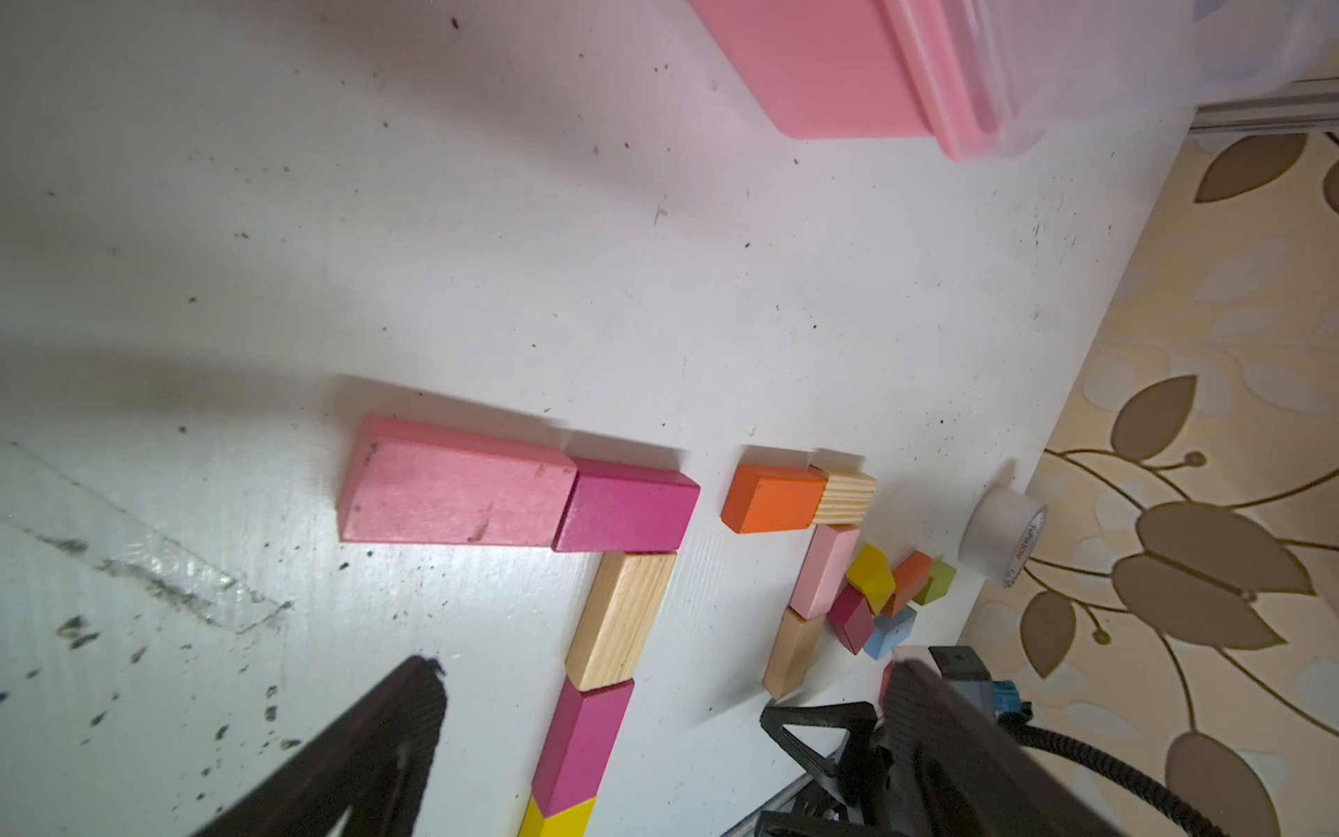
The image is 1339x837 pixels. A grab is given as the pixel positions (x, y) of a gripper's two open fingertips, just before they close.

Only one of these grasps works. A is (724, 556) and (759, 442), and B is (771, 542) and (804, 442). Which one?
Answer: B

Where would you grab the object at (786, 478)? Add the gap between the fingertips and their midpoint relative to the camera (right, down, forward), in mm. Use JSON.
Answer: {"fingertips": [[788, 536], [820, 446]], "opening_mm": 53, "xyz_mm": [78, 40, 267]}

